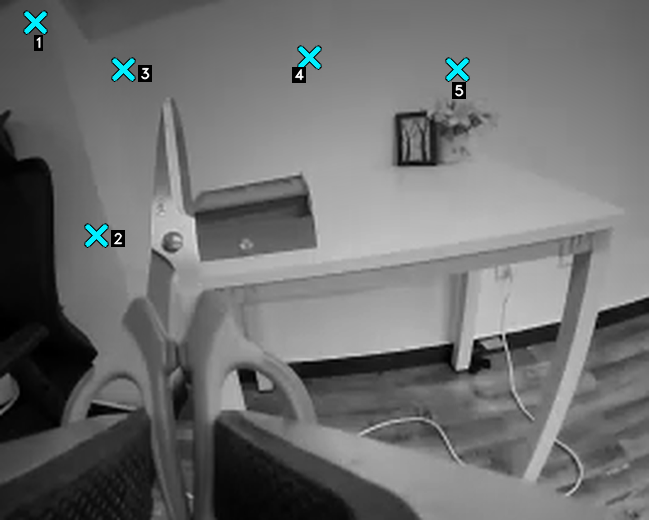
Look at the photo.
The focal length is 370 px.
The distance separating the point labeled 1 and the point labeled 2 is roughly 75.3 centimetres.
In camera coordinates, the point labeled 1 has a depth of 76.4 centimetres.
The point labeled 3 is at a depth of 106.2 centimetres.
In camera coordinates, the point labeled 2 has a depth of 106.2 centimetres.
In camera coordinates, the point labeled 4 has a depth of 116.0 centimetres.
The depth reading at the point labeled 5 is 124.7 centimetres.
